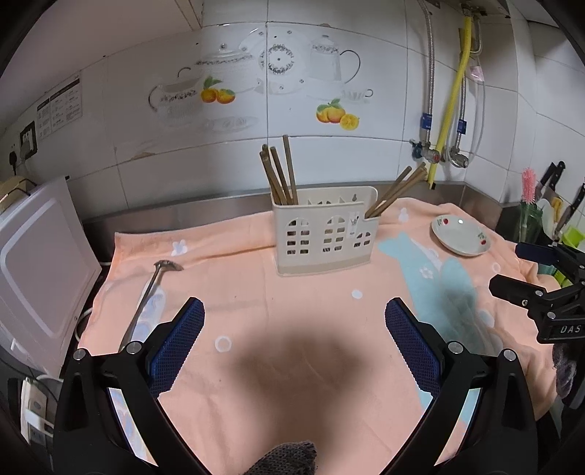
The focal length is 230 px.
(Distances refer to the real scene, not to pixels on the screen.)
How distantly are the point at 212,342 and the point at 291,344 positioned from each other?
11.6 centimetres

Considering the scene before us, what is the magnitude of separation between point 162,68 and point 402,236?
66.2cm

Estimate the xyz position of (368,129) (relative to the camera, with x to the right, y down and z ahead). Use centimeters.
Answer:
(16.8, -24.2, 45.1)

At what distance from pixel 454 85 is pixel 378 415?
2.221ft

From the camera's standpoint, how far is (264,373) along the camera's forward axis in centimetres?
25.2

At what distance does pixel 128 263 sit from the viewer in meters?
0.407

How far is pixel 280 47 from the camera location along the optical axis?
0.316 m

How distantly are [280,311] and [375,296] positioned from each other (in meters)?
0.166

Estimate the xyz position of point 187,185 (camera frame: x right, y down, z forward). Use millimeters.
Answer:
(-224, -106, 424)

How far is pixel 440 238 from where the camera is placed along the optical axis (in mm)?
488

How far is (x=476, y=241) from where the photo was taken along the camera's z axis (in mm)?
471

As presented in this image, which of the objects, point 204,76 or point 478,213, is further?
point 478,213

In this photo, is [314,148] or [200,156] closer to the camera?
[200,156]

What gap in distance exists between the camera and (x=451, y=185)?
1.866ft

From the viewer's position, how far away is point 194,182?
425 mm

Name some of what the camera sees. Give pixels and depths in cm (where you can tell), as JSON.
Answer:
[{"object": "small white dish", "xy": [461, 234], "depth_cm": 51.3}, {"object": "white appliance", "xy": [37, 263]}, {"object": "metal spoon", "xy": [146, 292], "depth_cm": 32.5}, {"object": "cream utensil holder", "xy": [324, 234], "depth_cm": 37.5}]

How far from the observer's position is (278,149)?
0.435 metres
